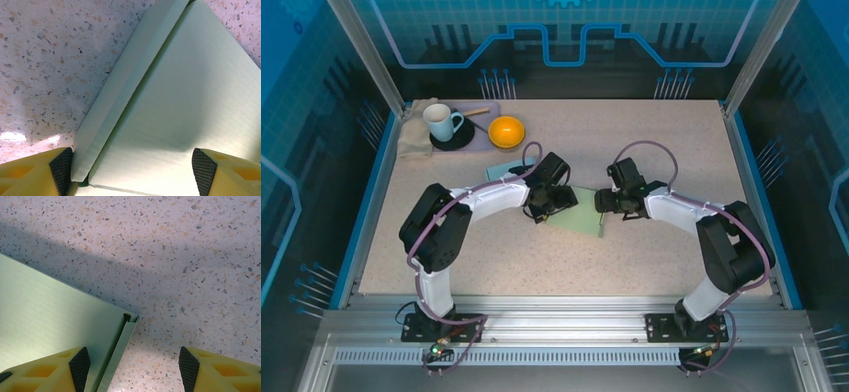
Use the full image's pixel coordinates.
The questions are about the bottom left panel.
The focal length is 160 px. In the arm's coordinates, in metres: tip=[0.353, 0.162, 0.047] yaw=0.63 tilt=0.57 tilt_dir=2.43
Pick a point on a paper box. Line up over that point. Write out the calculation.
Paper box: at (49, 314)
Spot straight below the gripper: (140, 342)
Error right in the picture ≈ -0.055 m
Error up in the picture ≈ 0.024 m
Picture right, in the arm's axes = (cos(yaw), sin(yaw)) = (cos(0.63), sin(0.63)) = (0.808, 0.589)
Picture up, in the arm's axes = (-sin(yaw), cos(yaw)) = (-0.589, 0.808)
Move = error right · picture right + error up · picture up = -0.055 · (0.808, 0.589) + 0.024 · (-0.589, 0.808) = (-0.059, -0.013) m
Goal = tip + move = (0.353, 0.162) + (-0.059, -0.013) = (0.294, 0.149) m
Length of the move = √((-0.059)² + (-0.013)²) = 0.060 m
Lined up before the move (within 0.02 m)? 0.060 ≥ 0.02, so no
